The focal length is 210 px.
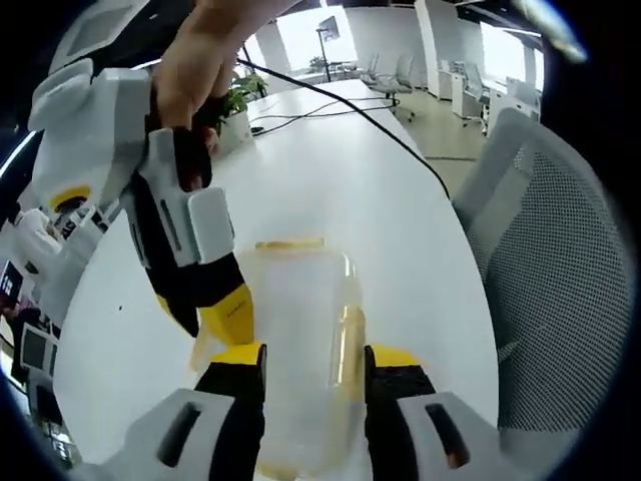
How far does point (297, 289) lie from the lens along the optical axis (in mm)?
231

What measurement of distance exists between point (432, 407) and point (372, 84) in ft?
8.97

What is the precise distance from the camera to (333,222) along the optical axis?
11.22 inches

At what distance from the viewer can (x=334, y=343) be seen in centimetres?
18.5

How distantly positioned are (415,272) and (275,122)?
739 millimetres

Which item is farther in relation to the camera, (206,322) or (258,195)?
(258,195)

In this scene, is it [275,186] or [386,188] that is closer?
[386,188]

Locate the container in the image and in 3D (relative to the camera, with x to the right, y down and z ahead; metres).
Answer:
(300,341), at (-0.016, 0.091, 0.193)

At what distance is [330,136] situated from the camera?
0.49 m

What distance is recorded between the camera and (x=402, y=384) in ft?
0.21

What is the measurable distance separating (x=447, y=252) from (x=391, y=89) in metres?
2.56

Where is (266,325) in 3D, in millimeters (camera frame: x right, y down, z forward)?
(-53, 82, 210)

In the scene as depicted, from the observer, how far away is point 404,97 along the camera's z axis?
318.5cm

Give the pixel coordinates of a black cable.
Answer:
(379,125)

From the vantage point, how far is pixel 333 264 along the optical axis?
243 mm

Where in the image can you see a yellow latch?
(351, 341)

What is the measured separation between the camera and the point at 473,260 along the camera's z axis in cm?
20.2

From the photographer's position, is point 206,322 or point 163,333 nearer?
point 206,322

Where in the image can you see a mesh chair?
[561, 301]

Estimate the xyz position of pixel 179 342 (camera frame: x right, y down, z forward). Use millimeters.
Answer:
(-177, 122, 212)

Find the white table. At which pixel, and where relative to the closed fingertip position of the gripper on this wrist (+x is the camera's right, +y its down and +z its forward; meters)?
[331,180], offset (0.026, -0.165, 0.227)

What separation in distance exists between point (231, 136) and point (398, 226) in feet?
1.94
